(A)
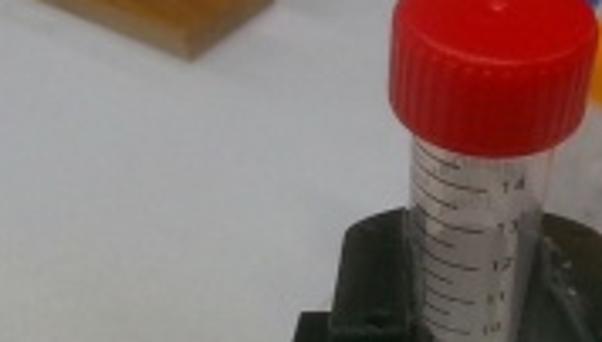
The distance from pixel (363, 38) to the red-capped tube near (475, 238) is 30.0 cm.
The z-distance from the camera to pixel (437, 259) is 8.0 cm.
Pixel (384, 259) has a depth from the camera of 8.9 cm.
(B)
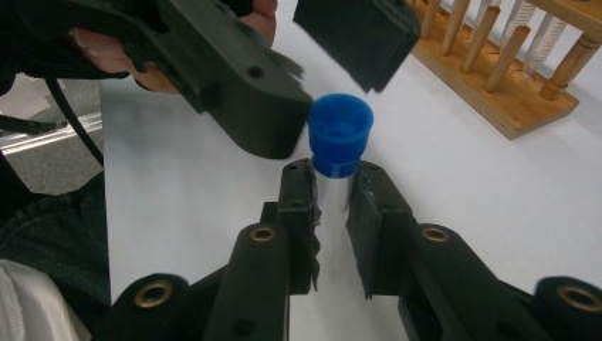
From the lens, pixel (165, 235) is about 21.7 cm away.
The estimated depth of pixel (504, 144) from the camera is 25.1 cm.
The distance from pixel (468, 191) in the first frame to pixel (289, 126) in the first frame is 24.9 cm.
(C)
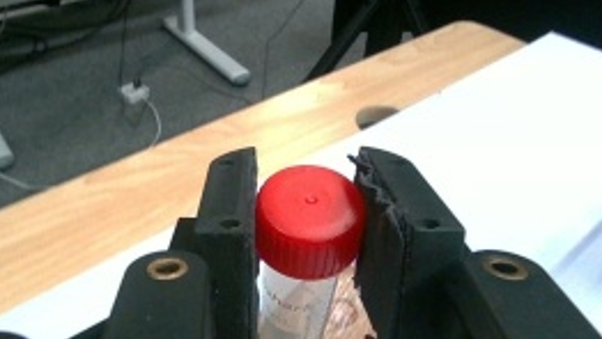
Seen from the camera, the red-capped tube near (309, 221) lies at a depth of 8.9 cm.
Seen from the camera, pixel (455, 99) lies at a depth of 43.1 cm.
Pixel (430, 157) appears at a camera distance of 36.7 cm.
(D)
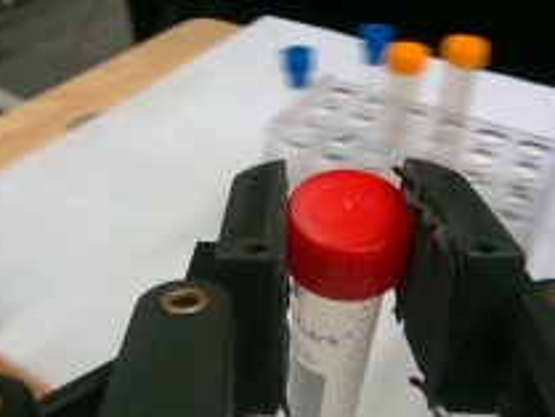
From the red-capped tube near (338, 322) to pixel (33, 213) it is 32.3 cm.
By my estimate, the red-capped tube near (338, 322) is 10.0 cm from the camera.
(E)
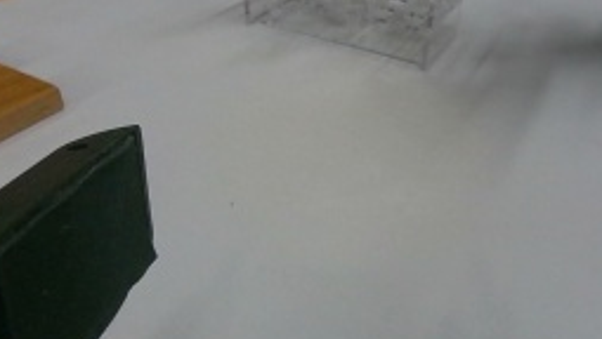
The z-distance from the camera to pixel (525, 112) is 31.3 cm.
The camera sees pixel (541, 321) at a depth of 19.3 cm.
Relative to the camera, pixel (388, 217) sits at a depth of 23.8 cm.
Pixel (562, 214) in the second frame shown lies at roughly 21.3 cm from the camera.
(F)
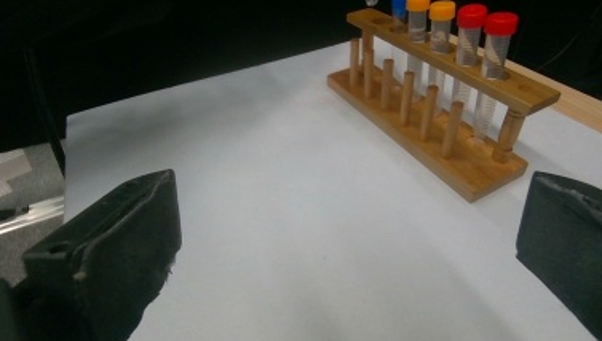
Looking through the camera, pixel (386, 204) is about 29.5 cm away.
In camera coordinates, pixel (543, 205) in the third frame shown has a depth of 34.0 cm.
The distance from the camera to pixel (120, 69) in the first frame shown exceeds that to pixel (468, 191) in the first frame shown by 28.1 cm.
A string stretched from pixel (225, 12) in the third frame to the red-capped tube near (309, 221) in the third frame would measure 198.1 cm.
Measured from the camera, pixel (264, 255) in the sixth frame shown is 26.8 cm away.
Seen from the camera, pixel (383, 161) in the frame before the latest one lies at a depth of 27.0 cm.
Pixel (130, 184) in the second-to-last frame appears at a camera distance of 8.1 cm.
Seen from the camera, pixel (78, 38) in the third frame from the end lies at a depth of 200.0 cm.
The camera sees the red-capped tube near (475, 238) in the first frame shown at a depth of 7.6 cm.
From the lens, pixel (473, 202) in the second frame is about 22.1 cm away.
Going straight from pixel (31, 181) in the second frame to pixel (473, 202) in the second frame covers 135.4 cm.
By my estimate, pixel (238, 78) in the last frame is 48.0 cm from the camera.
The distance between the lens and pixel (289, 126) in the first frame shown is 31.8 cm.
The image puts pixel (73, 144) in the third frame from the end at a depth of 43.7 cm.
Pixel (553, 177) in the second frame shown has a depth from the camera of 23.1 cm.
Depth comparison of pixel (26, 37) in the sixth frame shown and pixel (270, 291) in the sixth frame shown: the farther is pixel (26, 37) in the sixth frame shown.
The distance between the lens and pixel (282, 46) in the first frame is 36.4 cm.
